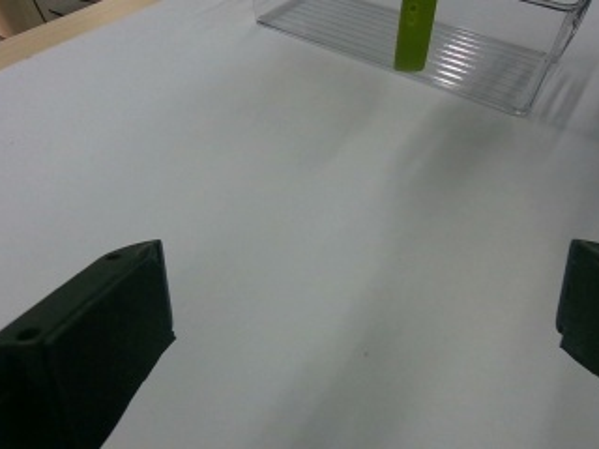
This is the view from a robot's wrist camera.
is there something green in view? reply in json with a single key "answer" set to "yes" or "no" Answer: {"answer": "yes"}
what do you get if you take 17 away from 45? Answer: you get 28.
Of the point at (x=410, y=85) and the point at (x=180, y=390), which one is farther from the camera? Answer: The point at (x=410, y=85)
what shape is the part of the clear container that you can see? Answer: it looks rectangular, with a flat ridged bottom.
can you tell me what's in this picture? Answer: it's a close view of a pale tabletop between two dark gripper fingers, with a clear ridged container and a green object near the top.
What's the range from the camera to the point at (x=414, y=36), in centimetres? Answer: 17.1cm
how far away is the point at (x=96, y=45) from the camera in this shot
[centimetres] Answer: 35.8cm
